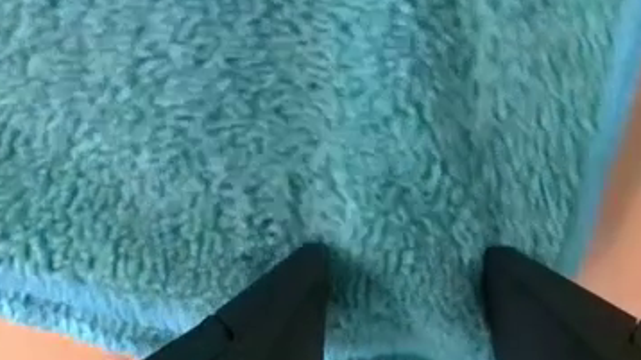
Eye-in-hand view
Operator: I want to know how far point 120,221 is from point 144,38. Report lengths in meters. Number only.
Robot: 0.032
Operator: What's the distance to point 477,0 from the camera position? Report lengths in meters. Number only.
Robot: 0.093
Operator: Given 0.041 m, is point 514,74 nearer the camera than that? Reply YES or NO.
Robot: NO.
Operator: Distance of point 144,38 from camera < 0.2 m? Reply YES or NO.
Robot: YES.
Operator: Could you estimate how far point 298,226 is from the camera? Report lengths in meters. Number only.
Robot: 0.105
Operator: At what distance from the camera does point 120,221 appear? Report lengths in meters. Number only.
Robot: 0.106
